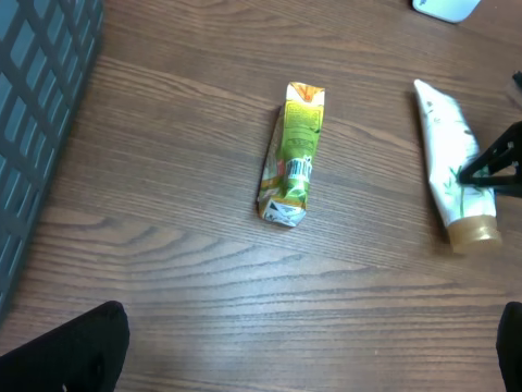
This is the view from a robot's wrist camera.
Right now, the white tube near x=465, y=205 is three hundred twenty-five millimetres from the gripper tips.
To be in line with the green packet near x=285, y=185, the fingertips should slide nineteen millimetres to the left.
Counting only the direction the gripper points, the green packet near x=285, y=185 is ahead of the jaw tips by two hundred ten millimetres.
